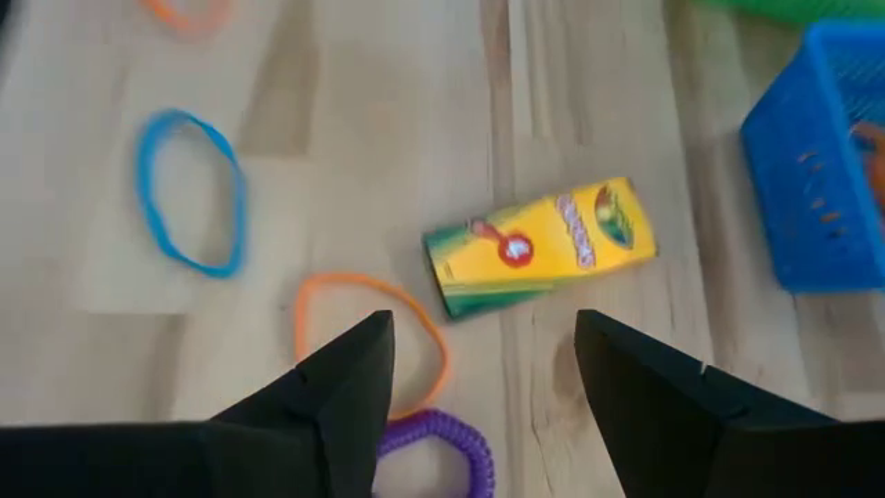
how far is the purple coil near [443, 450] in front of gripper along the direction its pointing
Give it in centimetres. Digits only. -> 3.7
how far the yellow crayon packet near [538, 249] from gripper fingers
Give it in centimetres. Digits only. -> 8.4
Quick one: lateral offset from the jaws to the purple coil near [443, 450] in centimetres? Digits only. Count right as positive. -> -1.4
